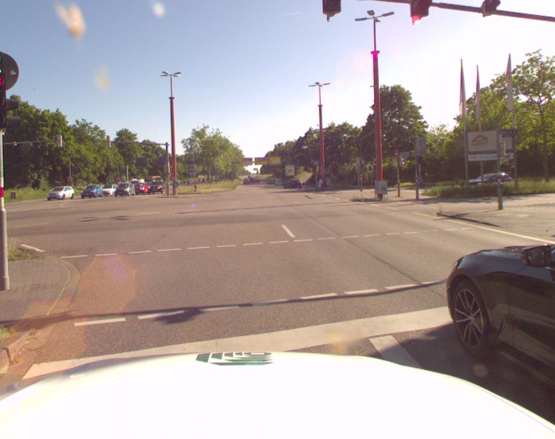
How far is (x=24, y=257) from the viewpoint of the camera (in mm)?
9354

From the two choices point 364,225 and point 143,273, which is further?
point 364,225

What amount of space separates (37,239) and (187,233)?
4.16m

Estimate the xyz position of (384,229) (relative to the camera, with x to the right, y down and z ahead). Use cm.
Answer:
(310, 23, 1430)

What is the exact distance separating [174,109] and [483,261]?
45919 mm

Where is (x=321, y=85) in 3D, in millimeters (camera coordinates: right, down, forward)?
(5086, -15978, 55216)

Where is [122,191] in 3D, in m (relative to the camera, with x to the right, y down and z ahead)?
(-17.15, -2.99, 48.96)

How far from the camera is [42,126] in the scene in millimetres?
59591

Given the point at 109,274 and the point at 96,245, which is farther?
the point at 96,245

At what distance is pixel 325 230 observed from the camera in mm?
13870

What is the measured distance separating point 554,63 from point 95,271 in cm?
4031

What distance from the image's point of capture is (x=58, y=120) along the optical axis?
6240 centimetres

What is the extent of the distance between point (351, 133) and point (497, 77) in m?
34.1

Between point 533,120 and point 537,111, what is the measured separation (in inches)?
37.6

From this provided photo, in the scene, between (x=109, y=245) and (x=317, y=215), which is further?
(x=317, y=215)

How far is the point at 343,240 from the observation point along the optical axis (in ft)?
38.7

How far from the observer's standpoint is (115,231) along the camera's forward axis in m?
13.9

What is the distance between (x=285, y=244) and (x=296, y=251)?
120 centimetres

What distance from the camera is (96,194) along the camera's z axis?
1910 inches

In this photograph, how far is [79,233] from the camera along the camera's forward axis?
13.6 m

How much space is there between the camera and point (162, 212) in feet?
71.0

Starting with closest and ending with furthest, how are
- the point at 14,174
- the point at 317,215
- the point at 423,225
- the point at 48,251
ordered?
the point at 48,251 → the point at 423,225 → the point at 317,215 → the point at 14,174

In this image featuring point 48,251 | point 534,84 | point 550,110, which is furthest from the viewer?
point 550,110
